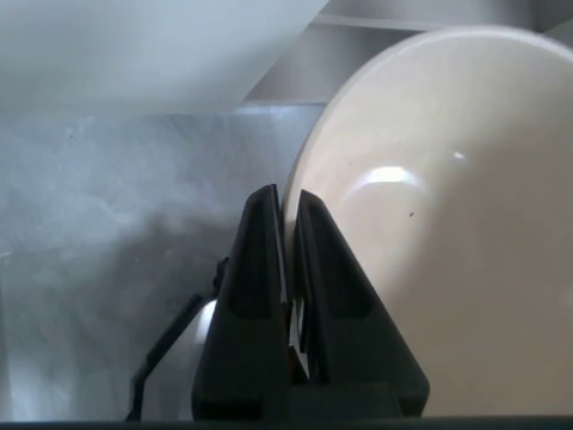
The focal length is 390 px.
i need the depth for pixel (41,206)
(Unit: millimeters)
670 millimeters
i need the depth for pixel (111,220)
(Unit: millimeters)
721 millimeters
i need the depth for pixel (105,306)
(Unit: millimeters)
708 millimeters
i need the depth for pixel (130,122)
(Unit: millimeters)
741 millimeters
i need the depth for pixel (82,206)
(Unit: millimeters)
700 millimeters
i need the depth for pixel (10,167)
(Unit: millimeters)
650 millimeters
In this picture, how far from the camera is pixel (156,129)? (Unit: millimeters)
760 millimeters
